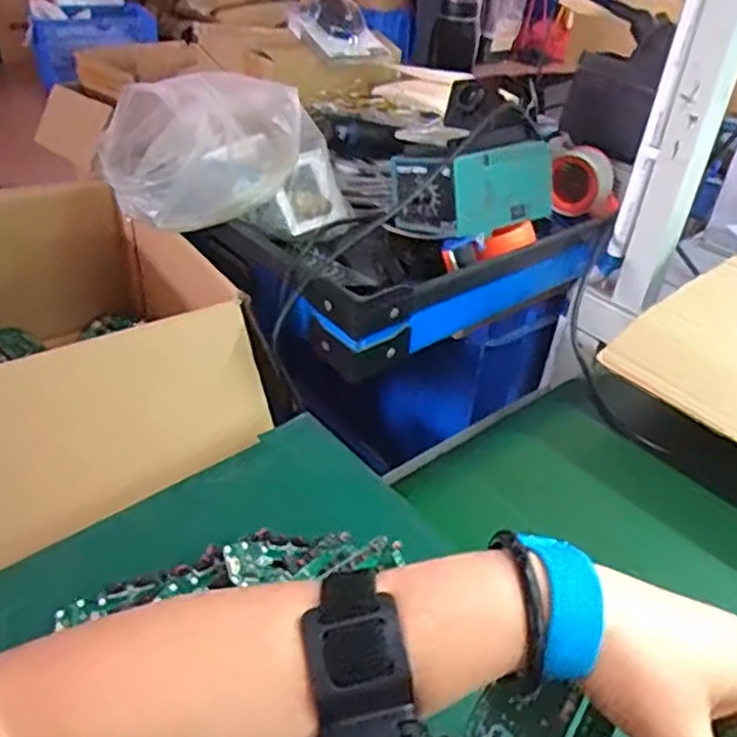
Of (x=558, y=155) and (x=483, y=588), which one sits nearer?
(x=483, y=588)

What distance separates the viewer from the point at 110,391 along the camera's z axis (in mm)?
582

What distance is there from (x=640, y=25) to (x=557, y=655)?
2.792ft

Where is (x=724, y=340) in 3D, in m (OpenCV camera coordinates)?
(0.322, -0.025, 0.613)

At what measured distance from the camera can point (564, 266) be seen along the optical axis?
0.814 metres

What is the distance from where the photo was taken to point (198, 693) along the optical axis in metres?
0.236

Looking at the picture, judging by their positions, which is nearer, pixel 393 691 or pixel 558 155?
pixel 393 691

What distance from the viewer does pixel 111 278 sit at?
1.051 meters

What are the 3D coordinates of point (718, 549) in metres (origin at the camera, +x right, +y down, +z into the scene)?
(0.291, 0.151, 0.565)

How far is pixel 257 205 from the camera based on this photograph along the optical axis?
0.759 meters

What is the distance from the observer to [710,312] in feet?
2.102

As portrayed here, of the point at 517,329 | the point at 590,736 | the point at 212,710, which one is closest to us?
the point at 212,710

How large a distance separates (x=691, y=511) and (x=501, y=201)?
371mm

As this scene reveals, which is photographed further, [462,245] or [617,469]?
[462,245]

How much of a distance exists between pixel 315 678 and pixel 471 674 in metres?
0.060

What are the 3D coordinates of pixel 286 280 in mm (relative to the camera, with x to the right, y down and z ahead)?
(-82, -87, 672)

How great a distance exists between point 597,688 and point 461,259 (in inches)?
20.07

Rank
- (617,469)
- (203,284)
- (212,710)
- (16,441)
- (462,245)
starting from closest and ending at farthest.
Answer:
(212,710), (16,441), (617,469), (462,245), (203,284)

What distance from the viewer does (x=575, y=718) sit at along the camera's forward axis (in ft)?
1.053

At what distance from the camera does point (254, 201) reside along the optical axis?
75.1 centimetres

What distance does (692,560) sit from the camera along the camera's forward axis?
0.555 metres

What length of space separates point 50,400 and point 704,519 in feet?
1.856

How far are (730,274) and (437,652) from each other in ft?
1.914
